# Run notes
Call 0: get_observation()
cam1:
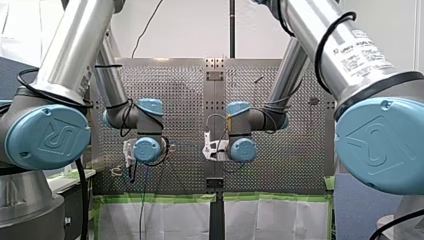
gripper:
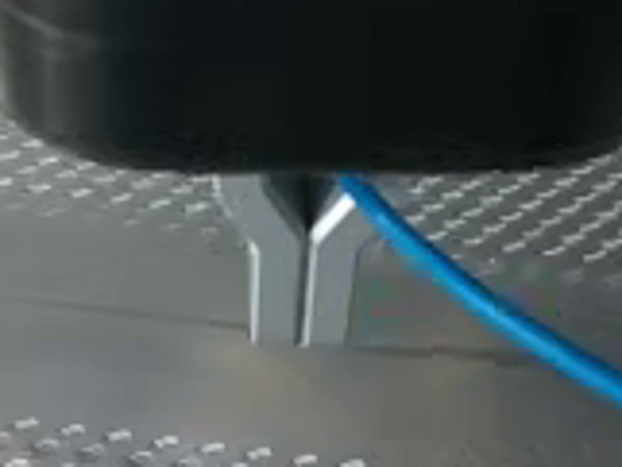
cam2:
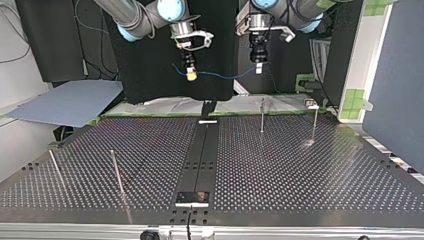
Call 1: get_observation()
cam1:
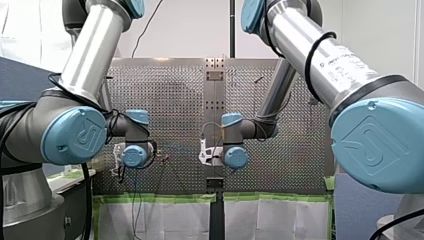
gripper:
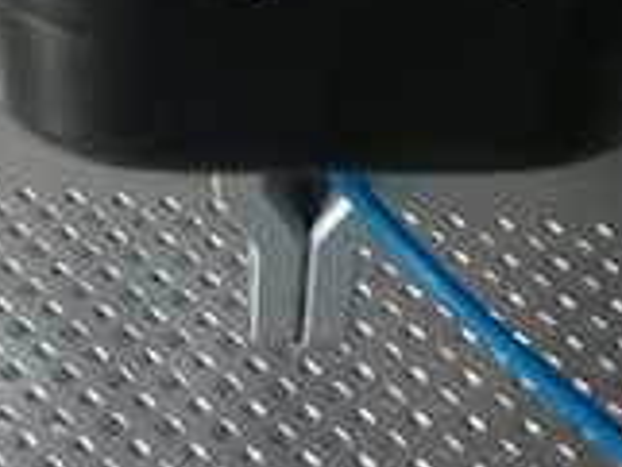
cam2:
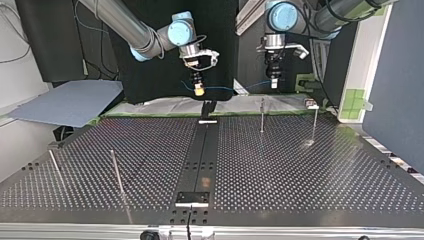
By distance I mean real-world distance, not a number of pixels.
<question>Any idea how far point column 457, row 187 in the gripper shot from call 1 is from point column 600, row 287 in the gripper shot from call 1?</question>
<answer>Approximately 73 mm</answer>
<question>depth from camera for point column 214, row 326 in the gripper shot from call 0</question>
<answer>Approximately 539 mm</answer>
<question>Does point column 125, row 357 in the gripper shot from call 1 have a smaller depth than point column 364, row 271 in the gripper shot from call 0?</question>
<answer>Yes</answer>
